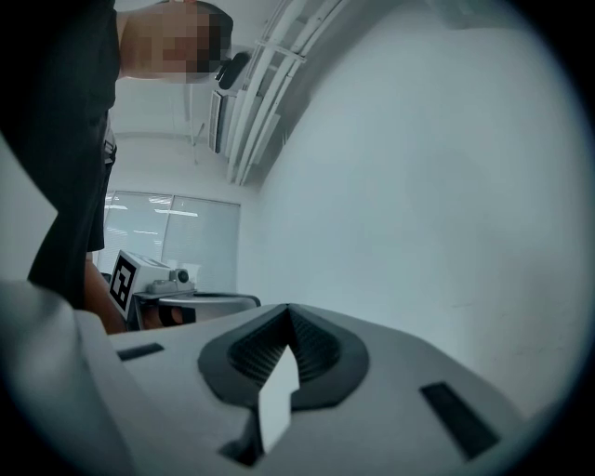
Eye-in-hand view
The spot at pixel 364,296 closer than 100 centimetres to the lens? Yes.
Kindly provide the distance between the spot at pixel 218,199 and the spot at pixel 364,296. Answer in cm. 223.6
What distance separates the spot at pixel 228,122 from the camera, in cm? 126.5
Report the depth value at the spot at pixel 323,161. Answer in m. 0.836
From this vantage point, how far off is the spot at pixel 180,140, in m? 1.759
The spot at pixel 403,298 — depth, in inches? 15.5
